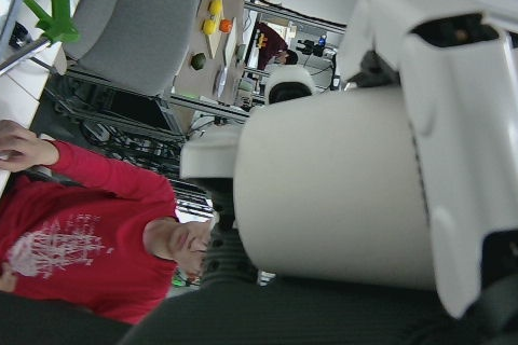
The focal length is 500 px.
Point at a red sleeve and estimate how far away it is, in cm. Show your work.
Location: (131, 181)
Edge pixels: (106, 189), (116, 160)
Size in pixels = sqrt((116 - 106)^2 + (189 - 160)^2) = 31 px
True size: about 7.2 cm
Depth = focal length * true size / size in pixels = 500 * 7.2 / 31 = 116.1 cm
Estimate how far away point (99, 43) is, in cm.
147.5
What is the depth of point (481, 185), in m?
0.073
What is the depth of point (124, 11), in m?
1.514
